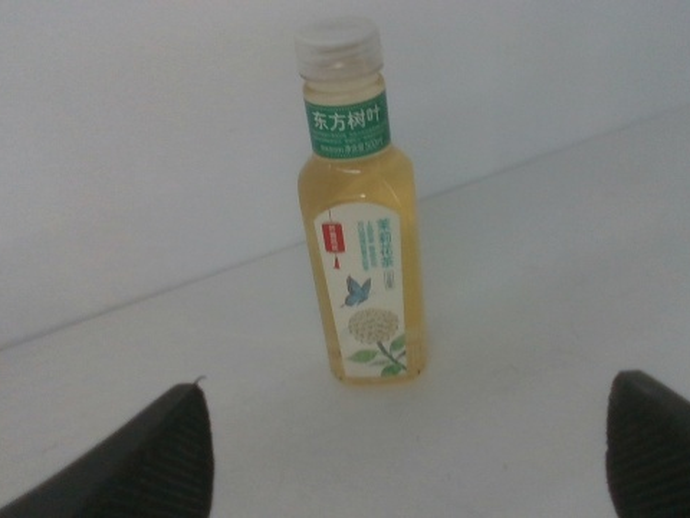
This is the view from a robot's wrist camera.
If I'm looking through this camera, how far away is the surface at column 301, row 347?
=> Approx. 43.6 centimetres.
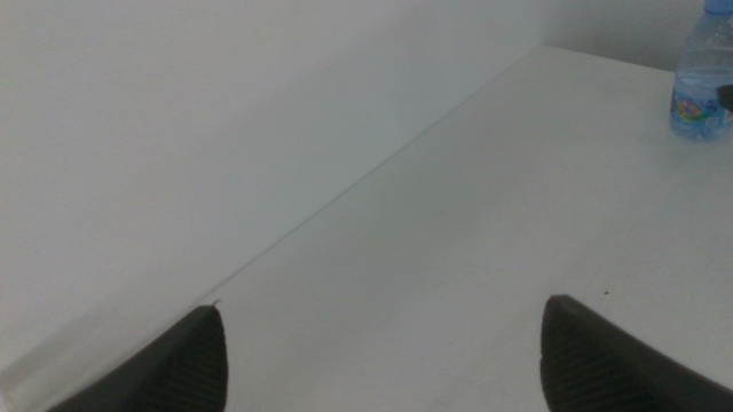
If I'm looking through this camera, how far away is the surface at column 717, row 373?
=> Approx. 40.7 centimetres.
